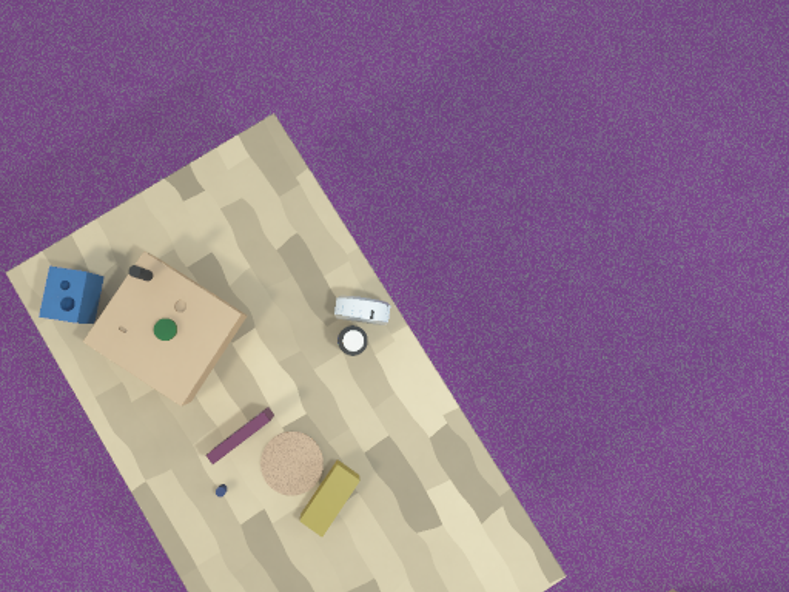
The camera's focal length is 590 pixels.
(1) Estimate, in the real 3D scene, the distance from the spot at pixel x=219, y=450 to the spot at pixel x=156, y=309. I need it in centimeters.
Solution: 23.4cm
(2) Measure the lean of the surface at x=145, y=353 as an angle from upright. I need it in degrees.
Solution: 90°
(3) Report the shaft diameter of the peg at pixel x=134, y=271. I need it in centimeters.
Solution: 1.7cm
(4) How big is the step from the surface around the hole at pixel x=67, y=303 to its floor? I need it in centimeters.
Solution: 2.0cm
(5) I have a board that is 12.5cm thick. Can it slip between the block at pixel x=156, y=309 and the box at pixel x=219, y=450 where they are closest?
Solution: Nope
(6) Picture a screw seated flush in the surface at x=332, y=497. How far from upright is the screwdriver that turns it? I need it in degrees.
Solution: 0°
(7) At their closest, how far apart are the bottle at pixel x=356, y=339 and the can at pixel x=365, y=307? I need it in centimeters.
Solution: 0.8cm
